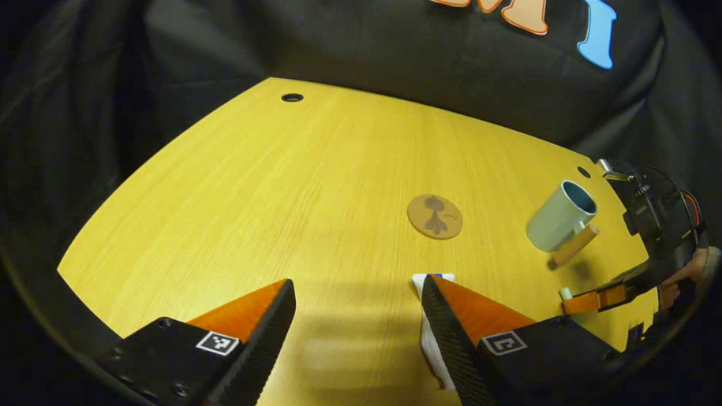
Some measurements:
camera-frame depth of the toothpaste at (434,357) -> Approximately 7.1 inches.
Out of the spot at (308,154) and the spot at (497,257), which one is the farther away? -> The spot at (308,154) is farther.
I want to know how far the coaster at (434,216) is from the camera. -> Maybe 13.0 inches.
